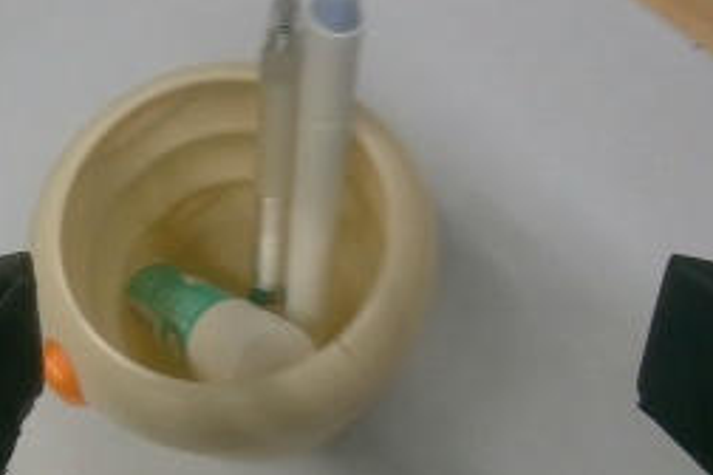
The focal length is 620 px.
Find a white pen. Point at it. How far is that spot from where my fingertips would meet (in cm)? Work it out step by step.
Where the fingertips would meet: pixel (325, 278), depth ≈ 11.2 cm
White pen: pixel (332, 26), depth ≈ 12.9 cm
Ahead = object depth − fingertip depth = 12.9 − 11.2 = 1.7 cm
Right of the fingertips ≈ 0.3 cm
Down from the fingertips ≈ -5.2 cm
Distance = √(ahead² + right² + down²) = √(1.7² + 0.3² + (-5.2)²) = 5.5 cm
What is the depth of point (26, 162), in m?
0.266
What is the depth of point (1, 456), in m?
0.076
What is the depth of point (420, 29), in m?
0.281
